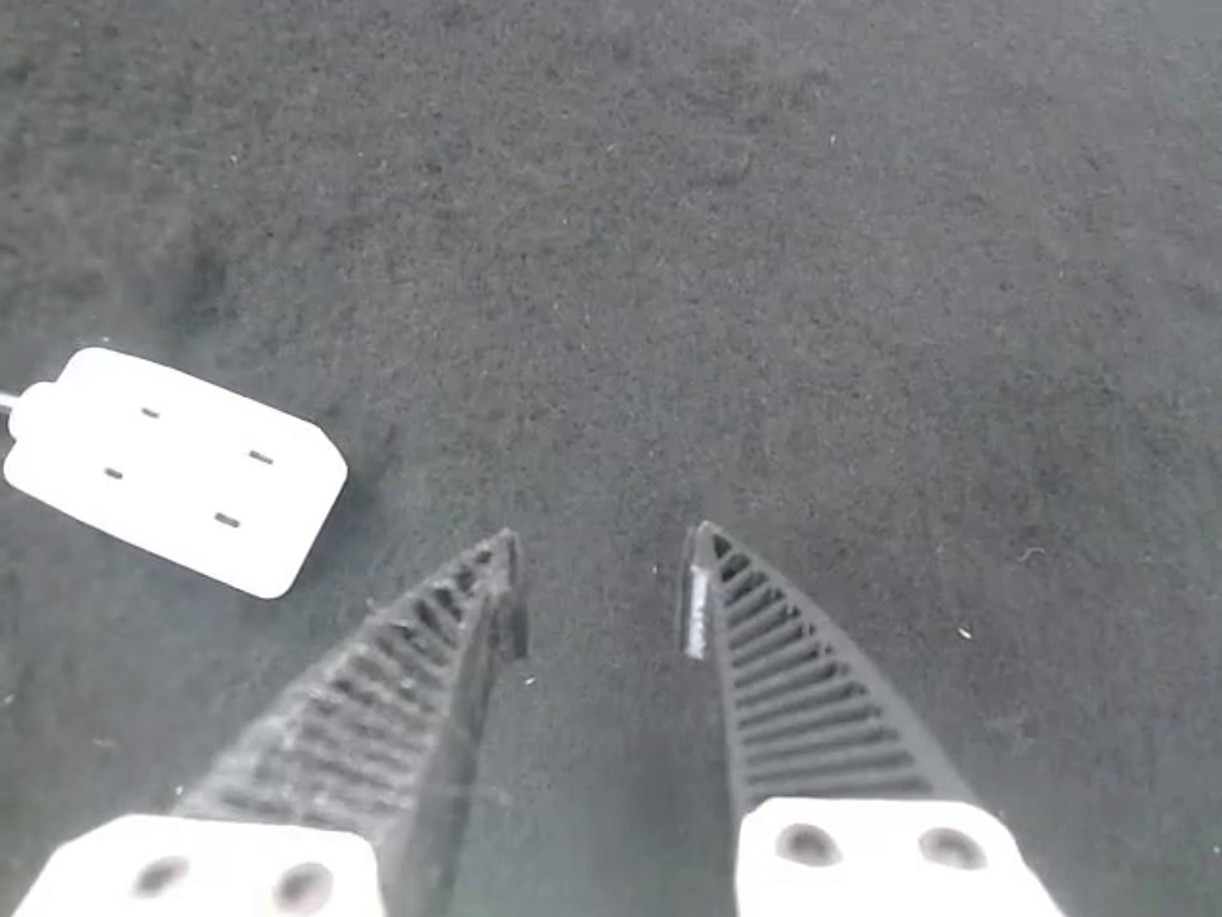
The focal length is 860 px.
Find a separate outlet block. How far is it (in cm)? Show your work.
Pixel: (178, 470)
Edge pixels: (128, 543), (197, 379)
Apparent size = sqrt((197 - 128)^2 + (543 - 379)^2) = 178 px
Physical size ≈ 3.1 cm
Depth = focal length * physical size / apparent size = 860 * 3.1 / 178 = 15.0 cm
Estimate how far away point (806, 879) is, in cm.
7.3
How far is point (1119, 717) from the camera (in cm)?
16.7
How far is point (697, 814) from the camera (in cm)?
15.5
